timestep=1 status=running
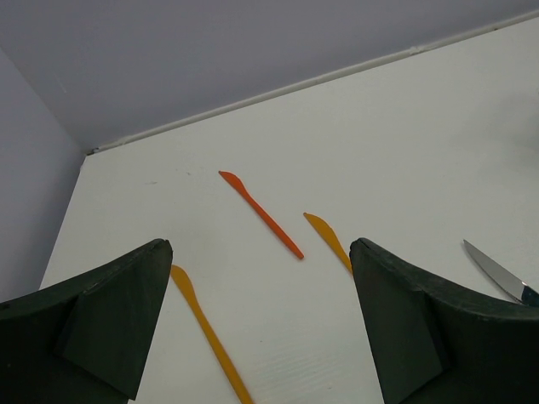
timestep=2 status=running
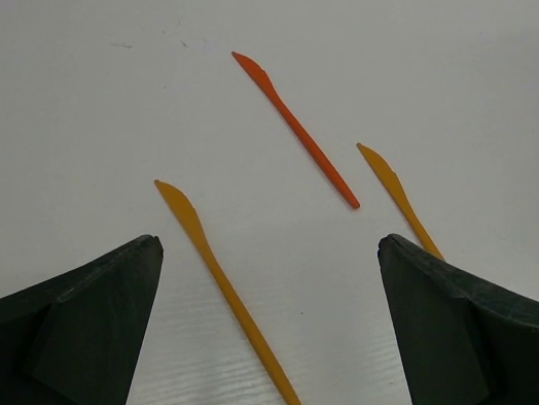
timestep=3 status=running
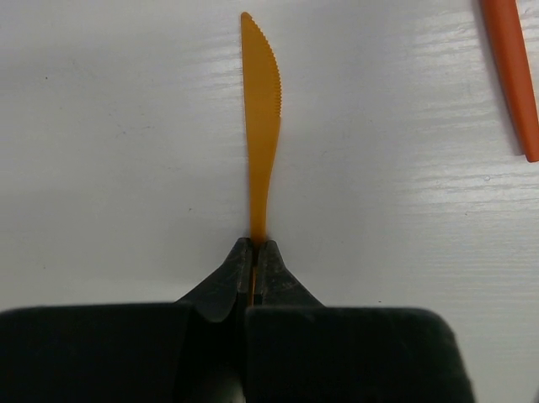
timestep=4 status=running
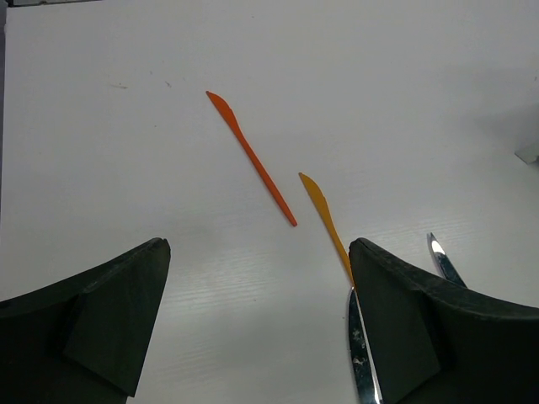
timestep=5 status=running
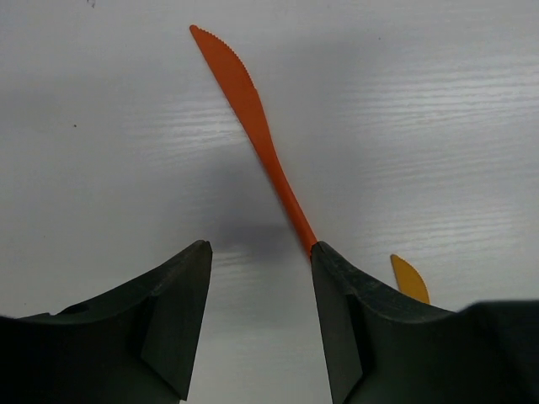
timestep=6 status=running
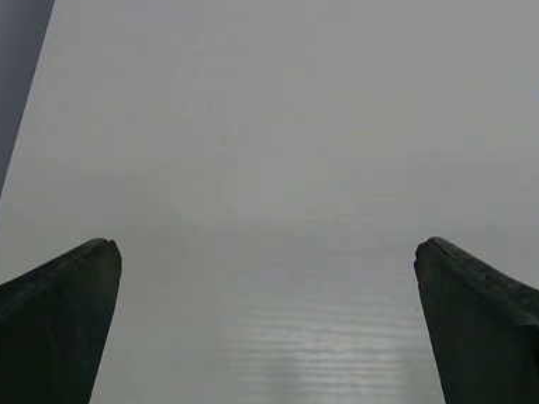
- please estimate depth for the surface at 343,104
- 0.306m.
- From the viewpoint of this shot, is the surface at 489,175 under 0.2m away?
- No.
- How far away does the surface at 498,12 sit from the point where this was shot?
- 0.309m.
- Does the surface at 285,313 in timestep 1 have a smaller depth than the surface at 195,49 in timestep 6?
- Yes.
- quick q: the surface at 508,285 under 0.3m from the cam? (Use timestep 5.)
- Yes.
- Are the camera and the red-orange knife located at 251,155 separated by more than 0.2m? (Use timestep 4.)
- Yes.
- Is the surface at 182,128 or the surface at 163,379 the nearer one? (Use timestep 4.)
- The surface at 163,379.
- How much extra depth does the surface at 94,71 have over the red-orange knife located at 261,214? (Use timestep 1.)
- 0.148m.
